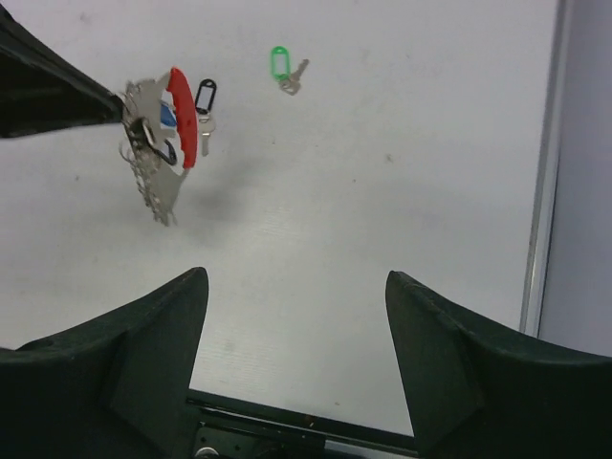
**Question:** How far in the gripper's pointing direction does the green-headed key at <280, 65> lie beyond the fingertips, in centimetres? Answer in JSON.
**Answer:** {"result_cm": 38.9}

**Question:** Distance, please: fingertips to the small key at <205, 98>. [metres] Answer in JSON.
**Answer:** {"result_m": 0.397}

